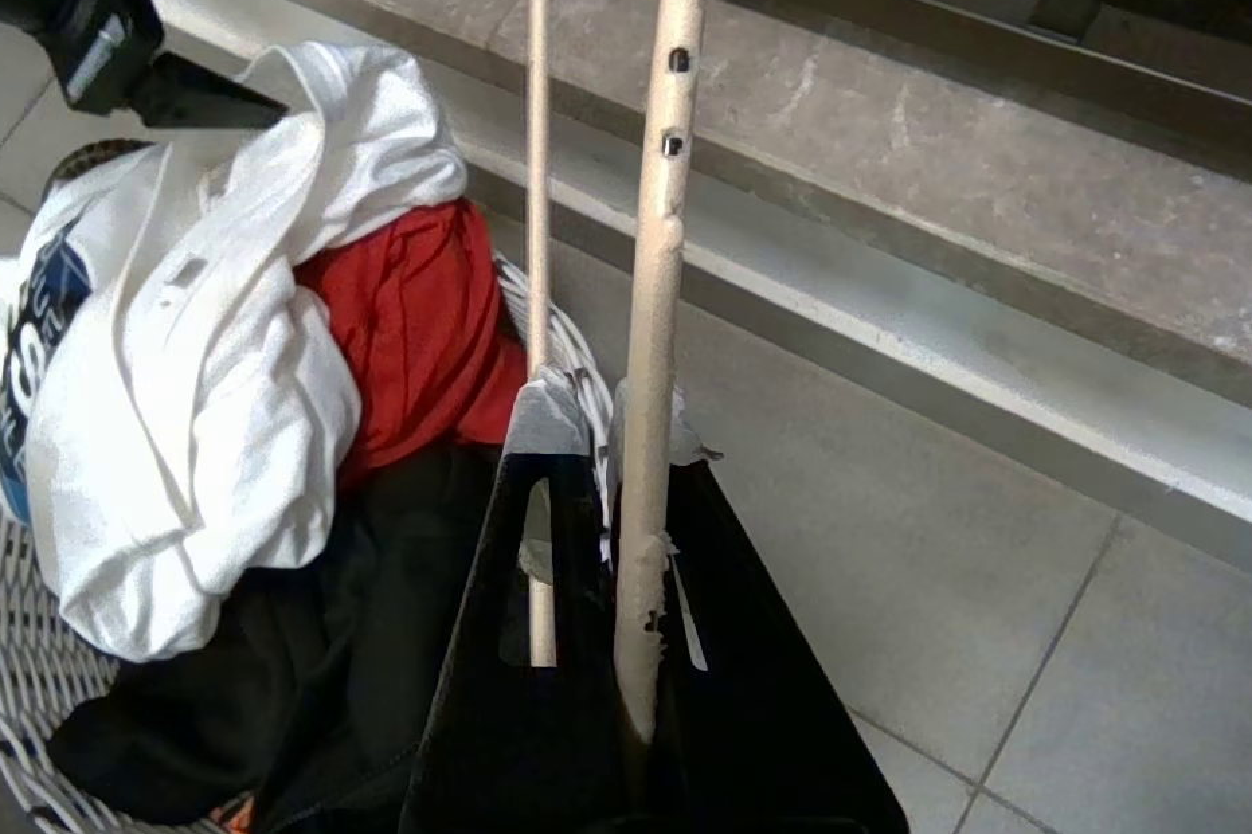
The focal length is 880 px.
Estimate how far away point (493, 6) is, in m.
0.577
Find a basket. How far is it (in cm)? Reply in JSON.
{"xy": [38, 670], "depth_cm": 48.5}
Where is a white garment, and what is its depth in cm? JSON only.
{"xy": [192, 422], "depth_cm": 36.4}
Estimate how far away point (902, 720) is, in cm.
65.2
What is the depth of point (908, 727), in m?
0.650
